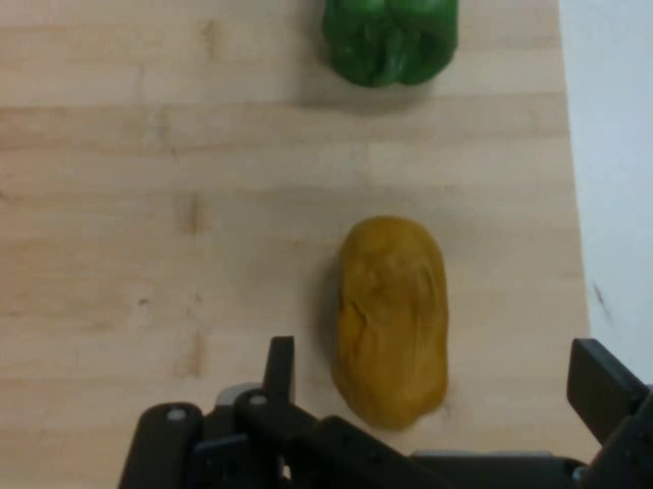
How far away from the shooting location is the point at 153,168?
1.065 feet

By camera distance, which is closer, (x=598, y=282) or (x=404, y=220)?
(x=404, y=220)

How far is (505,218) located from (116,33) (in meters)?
0.230

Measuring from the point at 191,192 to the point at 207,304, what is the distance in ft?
0.195

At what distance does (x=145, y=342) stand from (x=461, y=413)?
0.523ft

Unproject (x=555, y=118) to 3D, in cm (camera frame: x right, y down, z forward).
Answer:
(11.8, -6.5, 32.2)

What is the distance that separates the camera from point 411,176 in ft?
1.048

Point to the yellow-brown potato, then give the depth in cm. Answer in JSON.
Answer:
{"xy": [393, 317], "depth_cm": 25.4}

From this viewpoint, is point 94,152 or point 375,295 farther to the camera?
point 94,152

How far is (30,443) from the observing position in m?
0.304

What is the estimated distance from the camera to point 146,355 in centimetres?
30.9

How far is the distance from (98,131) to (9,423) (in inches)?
6.05

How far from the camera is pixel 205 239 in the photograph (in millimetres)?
317

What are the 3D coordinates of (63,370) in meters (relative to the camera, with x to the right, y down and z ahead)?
(-0.131, 0.063, 0.309)

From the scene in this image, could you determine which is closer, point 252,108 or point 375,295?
point 375,295

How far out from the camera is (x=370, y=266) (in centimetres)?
26.2

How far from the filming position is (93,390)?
0.307m

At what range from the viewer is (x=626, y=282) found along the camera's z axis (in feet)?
1.110
